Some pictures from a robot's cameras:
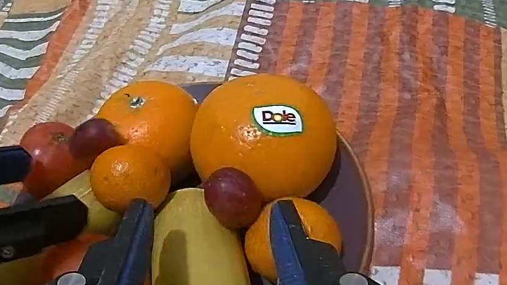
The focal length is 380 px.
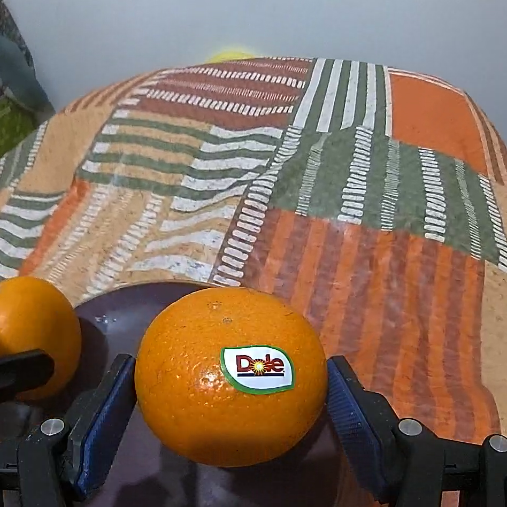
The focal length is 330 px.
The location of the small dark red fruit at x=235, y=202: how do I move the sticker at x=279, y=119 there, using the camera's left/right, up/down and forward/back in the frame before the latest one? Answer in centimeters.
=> left 1.8 cm; down 3.0 cm; back 1.2 cm
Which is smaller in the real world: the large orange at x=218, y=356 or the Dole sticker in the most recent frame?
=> the Dole sticker
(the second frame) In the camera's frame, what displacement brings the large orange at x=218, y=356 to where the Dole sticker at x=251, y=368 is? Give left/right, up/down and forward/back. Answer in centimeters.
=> right 0.9 cm; down 0.3 cm; back 0.2 cm
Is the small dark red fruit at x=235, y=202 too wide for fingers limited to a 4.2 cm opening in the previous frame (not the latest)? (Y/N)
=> N
